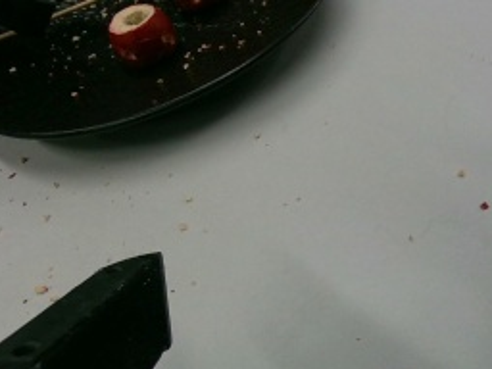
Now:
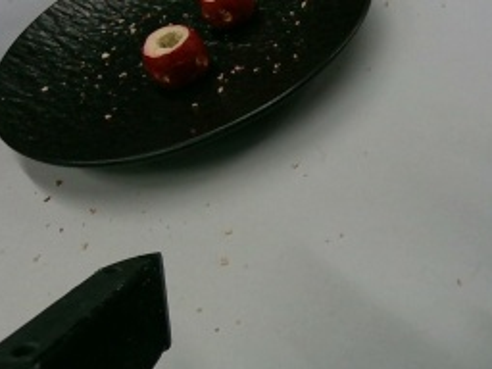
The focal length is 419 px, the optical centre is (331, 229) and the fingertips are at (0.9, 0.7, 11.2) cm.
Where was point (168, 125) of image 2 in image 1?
[132, 99]
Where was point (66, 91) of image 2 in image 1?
[34, 72]
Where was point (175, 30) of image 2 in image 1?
[142, 9]
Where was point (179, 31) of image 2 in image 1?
[146, 10]
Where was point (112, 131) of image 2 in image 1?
[77, 106]
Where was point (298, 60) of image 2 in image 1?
[262, 35]
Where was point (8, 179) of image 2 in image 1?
out of view
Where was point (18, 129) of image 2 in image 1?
out of view
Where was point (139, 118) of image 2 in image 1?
[105, 94]
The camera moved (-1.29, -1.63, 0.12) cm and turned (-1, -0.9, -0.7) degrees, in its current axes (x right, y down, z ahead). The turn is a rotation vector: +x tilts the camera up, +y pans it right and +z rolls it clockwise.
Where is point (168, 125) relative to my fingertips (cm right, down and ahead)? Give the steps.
Match in image 1: (132, 99)
Lens distortion: small
Corrected for the turn = (132, 99) rotated by (1, 0.9, 0.7) degrees = (141, 90)
Shift in y = 90 - 125 = -35 px
Pixels from centre = 90 - 229 = -139 px
Depth = (focal length * move down - pixels from centre * move ahead) / shift = (419 * (-1.63) - (-139) * 0.12) / (-35) = (-682.97 - (-16.68)) / (-35) = -666.29 / (-35) = 19.0 cm
Right of the camera = (x - centre x) * depth / focal length = (168 - 331) * 19.0 / 419 = -7.4 cm
Down from the camera = (y - centre y) * depth / focal length = (125 - 229) * 19.0 / 419 = -4.7 cm
From the fingertips = (right, down, depth) - fingertips = (-7.4, -4.7, 19.0) - (0.9, 0.7, 11.2) = (-8.3, -5.4, 7.8) cm
Between the fingers? no
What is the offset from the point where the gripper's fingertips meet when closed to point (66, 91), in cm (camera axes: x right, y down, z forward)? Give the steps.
Match in image 1: (34, 72)
Lens distortion: small
Corrected for the turn = (34, 72) rotated by (1, 0.9, 0.7) degrees = (44, 62)
Shift in y = 62 - 91 = -29 px
Pixels from centre = 62 - 229 = -167 px
Depth = (focal length * move down - pixels from centre * move ahead) / shift = (419 * (-1.63) - (-167) * 0.12) / (-29) = (-682.97 - (-20.04)) / (-29) = -662.93 / (-29) = 22.9 cm
Right of the camera ≈ -14.7 cm
Down from the camera ≈ -7.7 cm
From the fingertips = (right, down, depth) - fingertips = (-14.7, -7.7, 22.9) - (0.9, 0.7, 11.2) = (-15.6, -8.4, 11.7) cm
Between the fingers? no
